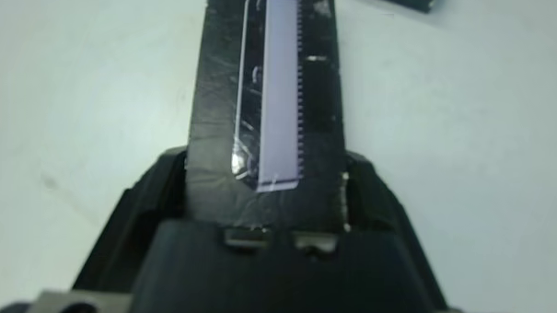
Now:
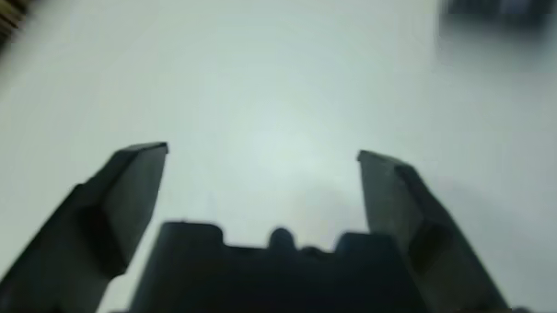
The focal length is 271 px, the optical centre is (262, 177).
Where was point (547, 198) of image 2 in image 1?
[454, 148]
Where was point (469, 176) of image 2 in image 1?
[386, 128]
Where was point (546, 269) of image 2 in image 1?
[460, 218]
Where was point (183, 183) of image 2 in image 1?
[6, 147]
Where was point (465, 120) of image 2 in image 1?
[378, 70]
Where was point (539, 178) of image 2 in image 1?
[446, 129]
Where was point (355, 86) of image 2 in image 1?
hidden
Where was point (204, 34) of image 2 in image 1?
out of view
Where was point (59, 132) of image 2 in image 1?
out of view
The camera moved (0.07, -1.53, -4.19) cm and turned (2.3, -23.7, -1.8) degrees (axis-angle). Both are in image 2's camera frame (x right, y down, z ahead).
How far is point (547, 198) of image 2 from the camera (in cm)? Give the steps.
Match in image 1: (454, 148)
Lens distortion: too large to triangulate
Estimated depth ≈ 12.1 cm
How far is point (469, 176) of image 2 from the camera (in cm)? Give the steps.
Match in image 1: (386, 128)
Lens distortion: small
With the camera's turn undone = (386, 128) rotated by (-2.3, 23.7, 1.8) degrees = (566, 131)
Parallax in x = 566 - 469 = 97 px
Pixels from centre = 566 - 262 = 304 px
Depth = (focal length × move right - pixels from centre × move ahead) / parallax = (271 × 0.07 - 304 × (-4.19)) / 97 = (18.97 - (-1273.76)) / 97 = 1292.73 / 97 = 13.3 cm
